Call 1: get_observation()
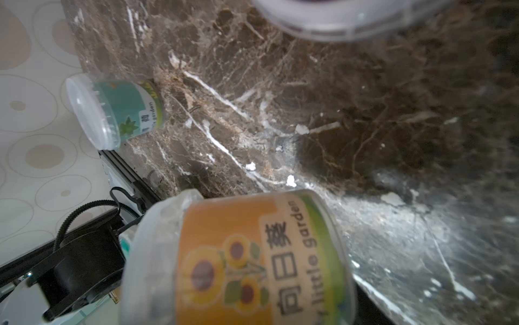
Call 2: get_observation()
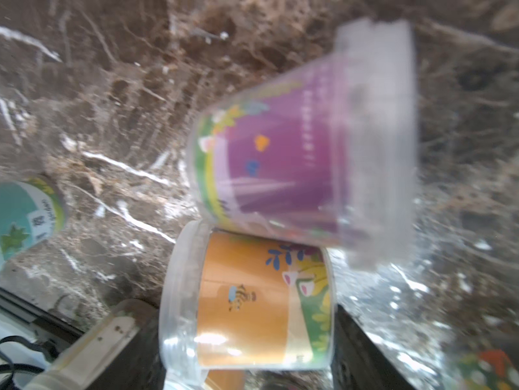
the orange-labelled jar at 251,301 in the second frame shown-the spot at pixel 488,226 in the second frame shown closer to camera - the orange-labelled jar at 251,301 in the second frame shown
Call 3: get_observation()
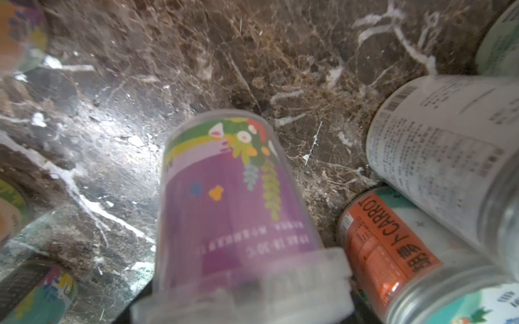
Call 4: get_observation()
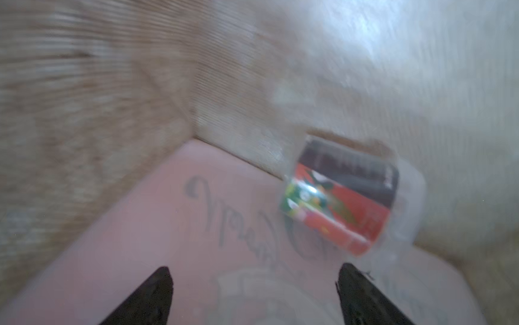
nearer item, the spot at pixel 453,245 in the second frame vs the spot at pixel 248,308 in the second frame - the spot at pixel 248,308 in the second frame
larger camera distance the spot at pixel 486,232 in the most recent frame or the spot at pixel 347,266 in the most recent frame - the spot at pixel 486,232 in the most recent frame
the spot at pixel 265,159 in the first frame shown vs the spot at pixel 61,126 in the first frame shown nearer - the spot at pixel 265,159 in the first frame shown
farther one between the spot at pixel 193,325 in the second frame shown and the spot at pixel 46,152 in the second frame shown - the spot at pixel 46,152 in the second frame shown
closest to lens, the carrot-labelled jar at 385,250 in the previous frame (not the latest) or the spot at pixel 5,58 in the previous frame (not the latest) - the spot at pixel 5,58 in the previous frame (not the latest)
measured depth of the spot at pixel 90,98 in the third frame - 132 millimetres
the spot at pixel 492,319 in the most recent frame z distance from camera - 168 millimetres
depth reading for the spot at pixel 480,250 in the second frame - 107 millimetres
